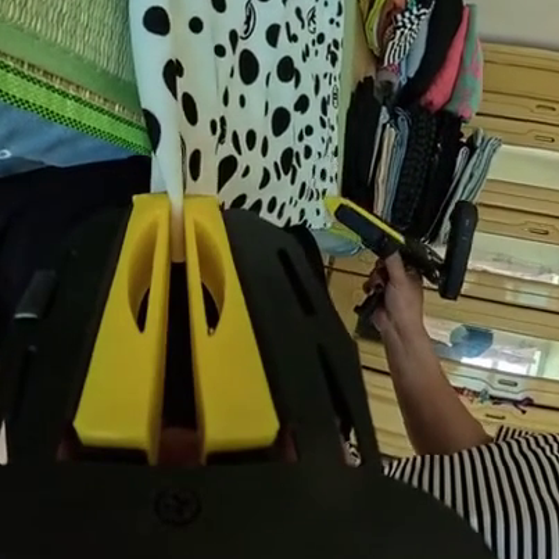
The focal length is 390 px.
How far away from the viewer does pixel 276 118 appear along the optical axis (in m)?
0.369

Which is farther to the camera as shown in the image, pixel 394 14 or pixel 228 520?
pixel 394 14

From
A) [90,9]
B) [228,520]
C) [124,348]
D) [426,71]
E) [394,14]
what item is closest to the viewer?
[228,520]

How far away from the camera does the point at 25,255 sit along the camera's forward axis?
0.726 feet

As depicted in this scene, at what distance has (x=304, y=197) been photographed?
489 mm

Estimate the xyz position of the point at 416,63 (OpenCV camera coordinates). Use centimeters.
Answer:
(49.1, -67.8, 114.8)

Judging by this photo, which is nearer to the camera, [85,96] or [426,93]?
[85,96]

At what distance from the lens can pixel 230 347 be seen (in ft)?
0.262

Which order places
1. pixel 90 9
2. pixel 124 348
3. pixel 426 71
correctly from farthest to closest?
pixel 426 71, pixel 90 9, pixel 124 348

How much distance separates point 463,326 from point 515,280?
28.3 cm

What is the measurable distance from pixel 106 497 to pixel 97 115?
0.586 ft

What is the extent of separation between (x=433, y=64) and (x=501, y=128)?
545 mm

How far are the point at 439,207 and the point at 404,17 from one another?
1.909 ft

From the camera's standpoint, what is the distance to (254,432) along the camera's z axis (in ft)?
0.226

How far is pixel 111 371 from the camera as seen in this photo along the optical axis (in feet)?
0.228

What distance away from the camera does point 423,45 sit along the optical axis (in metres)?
1.119

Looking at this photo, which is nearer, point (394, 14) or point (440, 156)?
point (394, 14)

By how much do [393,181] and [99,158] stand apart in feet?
3.545

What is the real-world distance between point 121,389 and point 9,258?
0.719 ft

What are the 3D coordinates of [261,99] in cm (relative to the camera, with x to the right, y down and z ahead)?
(-1.1, -16.2, 33.2)

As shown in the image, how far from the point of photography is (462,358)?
1.592 metres

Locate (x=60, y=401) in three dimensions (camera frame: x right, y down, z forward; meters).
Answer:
(-0.038, 0.024, 0.062)

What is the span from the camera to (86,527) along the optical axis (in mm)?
46
